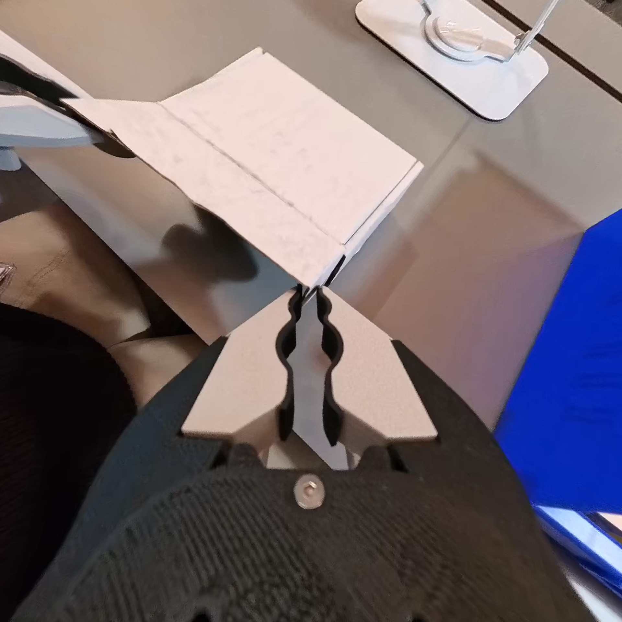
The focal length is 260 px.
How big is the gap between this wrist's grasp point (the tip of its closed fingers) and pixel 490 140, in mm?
298

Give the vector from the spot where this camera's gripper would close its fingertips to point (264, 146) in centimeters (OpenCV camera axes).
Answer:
(-2.9, -8.9, 1.1)

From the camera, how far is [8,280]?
9.95 inches

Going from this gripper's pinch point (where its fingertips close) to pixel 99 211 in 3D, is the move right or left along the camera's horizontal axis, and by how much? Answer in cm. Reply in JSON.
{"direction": "left", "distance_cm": 16.3}

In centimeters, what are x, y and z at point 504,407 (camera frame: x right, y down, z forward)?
(15.2, 7.6, 20.5)

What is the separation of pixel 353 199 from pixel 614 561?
23.7 cm

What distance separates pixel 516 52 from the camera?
0.314 meters

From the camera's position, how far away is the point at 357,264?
222 mm

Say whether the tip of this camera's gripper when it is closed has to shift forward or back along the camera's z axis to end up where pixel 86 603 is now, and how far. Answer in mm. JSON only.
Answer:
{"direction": "back", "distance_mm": 115}

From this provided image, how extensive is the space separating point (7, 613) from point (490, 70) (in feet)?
1.987

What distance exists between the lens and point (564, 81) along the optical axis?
34.1cm

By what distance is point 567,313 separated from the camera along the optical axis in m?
0.213

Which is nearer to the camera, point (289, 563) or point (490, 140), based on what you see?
point (289, 563)

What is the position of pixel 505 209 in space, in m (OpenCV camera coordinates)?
(0.197, -0.103, 0.264)

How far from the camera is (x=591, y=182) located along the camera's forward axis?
0.294m

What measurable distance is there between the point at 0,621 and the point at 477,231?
40.3 centimetres

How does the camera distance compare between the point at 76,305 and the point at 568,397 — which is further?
the point at 76,305

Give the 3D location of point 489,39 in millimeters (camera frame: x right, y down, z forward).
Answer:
(228, -346, 333)

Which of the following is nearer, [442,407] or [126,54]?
[442,407]

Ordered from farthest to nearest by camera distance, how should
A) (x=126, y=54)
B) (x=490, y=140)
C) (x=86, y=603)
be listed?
(x=490, y=140) > (x=126, y=54) > (x=86, y=603)

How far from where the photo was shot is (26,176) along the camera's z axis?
0.580m

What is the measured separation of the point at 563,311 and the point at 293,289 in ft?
0.784

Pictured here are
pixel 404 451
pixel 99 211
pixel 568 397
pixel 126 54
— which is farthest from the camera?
pixel 126 54

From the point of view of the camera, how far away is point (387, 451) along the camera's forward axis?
60 mm

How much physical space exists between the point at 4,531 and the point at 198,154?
0.223 meters

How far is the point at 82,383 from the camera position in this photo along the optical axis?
0.201 m

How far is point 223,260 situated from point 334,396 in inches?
6.50
